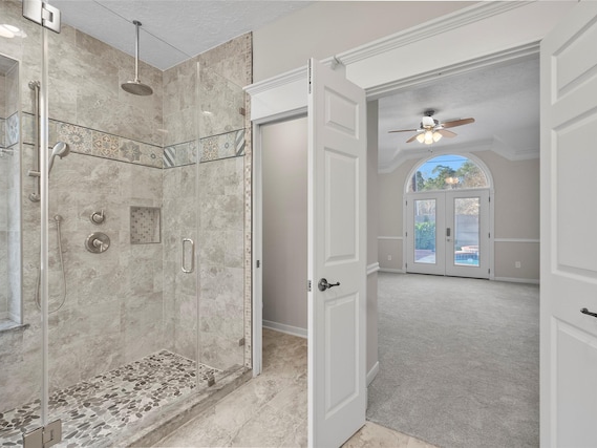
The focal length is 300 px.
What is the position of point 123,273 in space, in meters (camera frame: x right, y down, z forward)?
(-1.57, 0.44, 2.73)

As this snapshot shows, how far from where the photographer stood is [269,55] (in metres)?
2.39

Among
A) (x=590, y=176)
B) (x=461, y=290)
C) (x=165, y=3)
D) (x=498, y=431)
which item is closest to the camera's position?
(x=590, y=176)

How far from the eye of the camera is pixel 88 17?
2320mm

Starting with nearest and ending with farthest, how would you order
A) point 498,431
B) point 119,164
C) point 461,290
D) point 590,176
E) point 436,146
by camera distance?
point 590,176 → point 498,431 → point 119,164 → point 461,290 → point 436,146

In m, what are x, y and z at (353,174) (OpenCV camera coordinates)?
(0.33, -0.29, 1.75)

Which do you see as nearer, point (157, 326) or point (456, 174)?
point (157, 326)

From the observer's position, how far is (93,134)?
252cm

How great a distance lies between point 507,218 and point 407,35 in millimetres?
5941

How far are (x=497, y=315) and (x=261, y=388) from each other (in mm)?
3460

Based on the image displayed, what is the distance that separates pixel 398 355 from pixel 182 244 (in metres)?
2.30

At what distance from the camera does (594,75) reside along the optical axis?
1.07 metres

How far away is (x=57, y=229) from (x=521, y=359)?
4090mm

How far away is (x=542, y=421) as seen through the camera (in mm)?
1312

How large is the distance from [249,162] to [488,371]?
2.70m

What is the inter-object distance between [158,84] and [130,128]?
1.90 ft

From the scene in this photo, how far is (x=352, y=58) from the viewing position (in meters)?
1.91

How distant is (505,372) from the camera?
2.44m

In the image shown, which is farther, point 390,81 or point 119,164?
point 119,164

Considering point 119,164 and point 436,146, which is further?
point 436,146

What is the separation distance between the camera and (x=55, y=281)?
230cm

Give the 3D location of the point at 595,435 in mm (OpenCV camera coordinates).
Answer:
(1116, 796, 1069)

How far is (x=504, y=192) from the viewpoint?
20.2 feet
